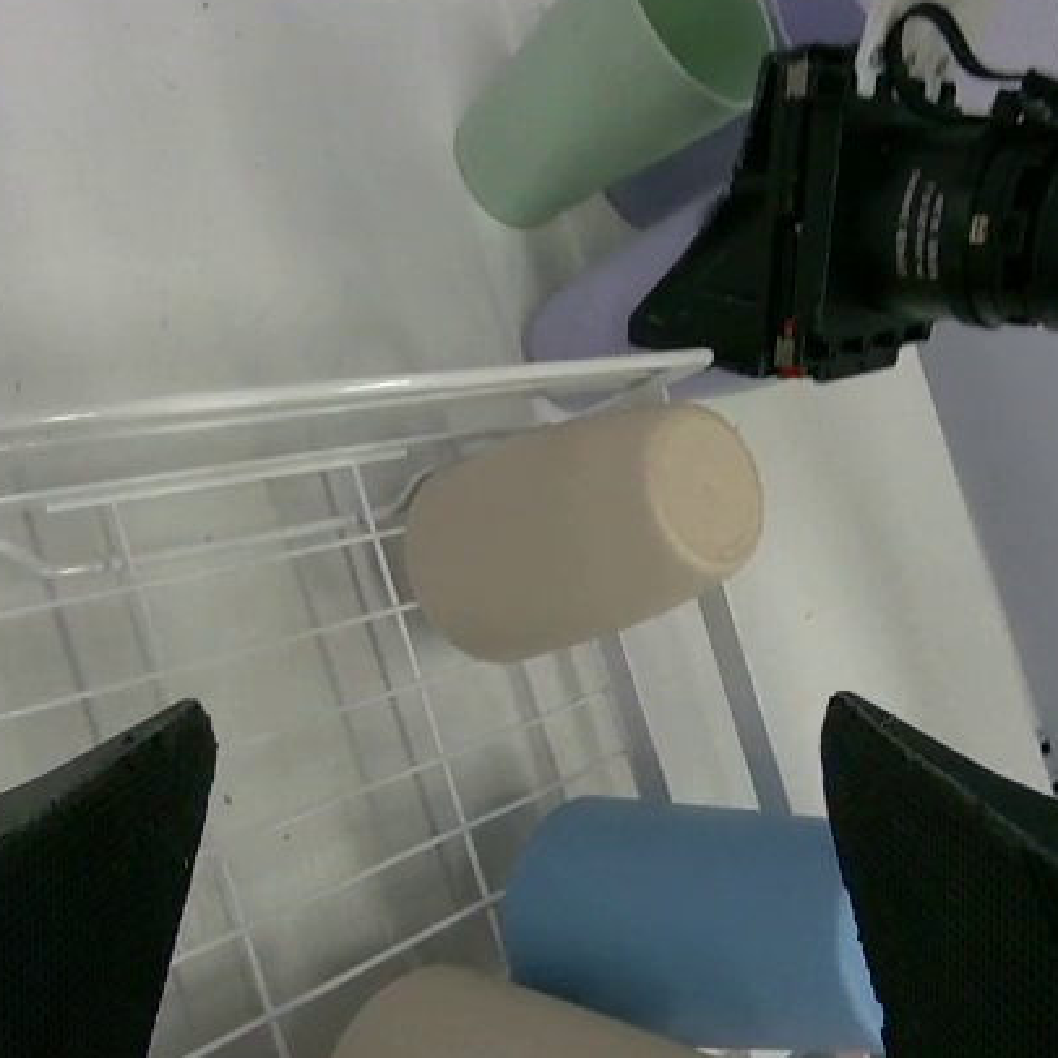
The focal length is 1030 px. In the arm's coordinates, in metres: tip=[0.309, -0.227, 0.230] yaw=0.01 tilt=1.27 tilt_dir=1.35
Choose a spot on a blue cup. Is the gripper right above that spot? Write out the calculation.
Blue cup: at (689, 923)
Spot straight below the gripper: (93, 823)
Error right in the image ≈ 0.135 m
Error up in the image ≈ -0.029 m
Image right, in the arm's axes = (cos(yaw), sin(yaw)) = (cos(0.01), sin(0.01)) = (1.000, 0.010)
Image up, in the arm's axes = (-sin(yaw), cos(yaw)) = (-0.010, 1.000)
Move = error right · image right + error up · image up = 0.135 · (1.000, 0.010) + (-0.029) · (-0.010, 1.000) = (0.135, -0.028) m
Goal = tip + move = (0.309, -0.227) + (0.135, -0.028) = (0.444, -0.255) m
Length of the move = √(0.135² + (-0.028)²) = 0.138 m
Lined up (within 0.02 m)? 0.138 ≥ 0.02, so no
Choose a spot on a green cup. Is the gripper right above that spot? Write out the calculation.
Green cup: at (642, 63)
Spot straight below the gripper: (93, 823)
Error right in the image ≈ 0.129 m
Error up in the image ≈ 0.274 m
Image right, in the arm's axes = (cos(yaw), sin(yaw)) = (cos(0.01), sin(0.01)) = (1.000, 0.010)
Image up, in the arm's axes = (-sin(yaw), cos(yaw)) = (-0.010, 1.000)
Move = error right · image right + error up · image up = 0.129 · (1.000, 0.010) + 0.274 · (-0.010, 1.000) = (0.126, 0.275) m
Goal = tip + move = (0.309, -0.227) + (0.126, 0.275) = (0.435, 0.048) m
Length of the move = √(0.126² + 0.275²) = 0.302 m
Lined up (within 0.02 m)? 0.302 ≥ 0.02, so no
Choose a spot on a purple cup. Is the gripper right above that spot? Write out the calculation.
Purple cup: at (689, 175)
Spot straight below the gripper: (93, 823)
Error right in the image ≈ 0.226 m
Error up in the image ≈ 0.319 m
Image right, in the arm's axes = (cos(yaw), sin(yaw)) = (cos(0.01), sin(0.01)) = (1.000, 0.010)
Image up, in the arm's axes = (-sin(yaw), cos(yaw)) = (-0.010, 1.000)
Move = error right · image right + error up · image up = 0.226 · (1.000, 0.010) + 0.319 · (-0.010, 1.000) = (0.223, 0.321) m
Goal = tip + move = (0.309, -0.227) + (0.223, 0.321) = (0.532, 0.094) m
Length of the move = √(0.223² + 0.321²) = 0.391 m
Lined up (within 0.02 m)? 0.391 ≥ 0.02, so no
